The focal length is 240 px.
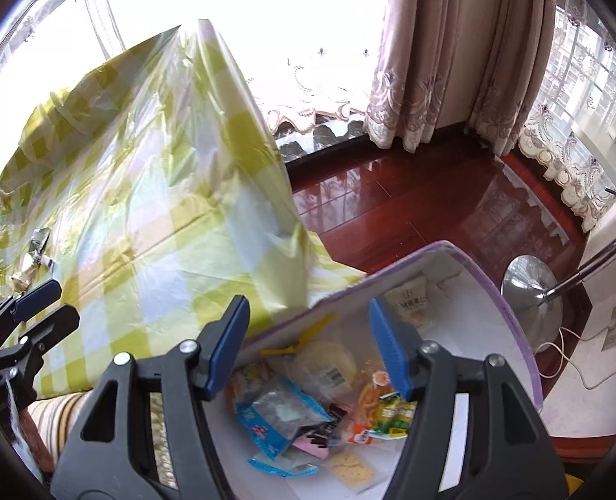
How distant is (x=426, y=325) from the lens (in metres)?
0.28

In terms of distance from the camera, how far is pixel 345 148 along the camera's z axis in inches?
42.40

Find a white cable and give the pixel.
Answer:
(569, 361)

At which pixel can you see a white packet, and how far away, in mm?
(411, 304), 278 mm

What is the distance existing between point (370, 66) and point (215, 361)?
1.14 m

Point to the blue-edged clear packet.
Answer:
(279, 417)

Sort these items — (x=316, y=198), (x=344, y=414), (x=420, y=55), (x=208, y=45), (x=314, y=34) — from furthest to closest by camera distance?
(x=316, y=198) > (x=314, y=34) > (x=420, y=55) > (x=344, y=414) > (x=208, y=45)

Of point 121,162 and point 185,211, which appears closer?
point 185,211

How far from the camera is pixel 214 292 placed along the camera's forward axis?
0.611ft

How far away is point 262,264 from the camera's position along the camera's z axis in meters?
0.19

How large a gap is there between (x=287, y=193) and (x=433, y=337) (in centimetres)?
25.9

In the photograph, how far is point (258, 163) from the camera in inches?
7.23

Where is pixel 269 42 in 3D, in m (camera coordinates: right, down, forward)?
(-0.135, -0.706, 0.592)

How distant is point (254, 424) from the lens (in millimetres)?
194

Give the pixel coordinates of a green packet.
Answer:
(392, 417)

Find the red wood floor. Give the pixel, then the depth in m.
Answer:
(405, 201), 0.987 m

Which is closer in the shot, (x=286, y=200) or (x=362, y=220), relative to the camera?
(x=286, y=200)

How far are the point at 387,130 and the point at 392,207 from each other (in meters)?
0.34

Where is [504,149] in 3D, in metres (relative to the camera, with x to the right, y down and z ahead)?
(1.079, -0.534, 0.913)

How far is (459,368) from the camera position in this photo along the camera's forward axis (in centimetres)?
6.5

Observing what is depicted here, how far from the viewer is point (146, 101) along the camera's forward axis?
1.021ft

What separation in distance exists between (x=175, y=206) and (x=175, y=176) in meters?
0.04

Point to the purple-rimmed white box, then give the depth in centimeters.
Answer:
[465, 304], 23.4 centimeters
